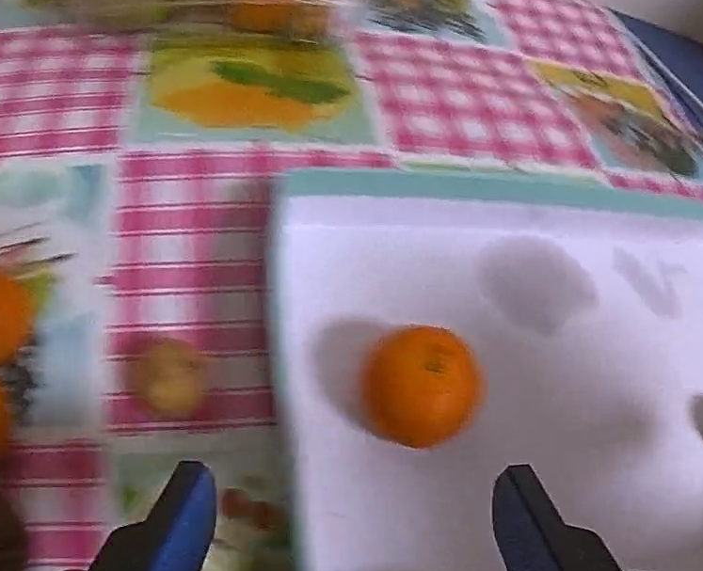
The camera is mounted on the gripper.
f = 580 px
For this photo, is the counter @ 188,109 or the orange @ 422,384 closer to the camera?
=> the orange
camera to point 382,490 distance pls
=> 18.2 cm
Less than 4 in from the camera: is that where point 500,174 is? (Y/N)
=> N
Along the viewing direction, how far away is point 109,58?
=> 27.6 cm
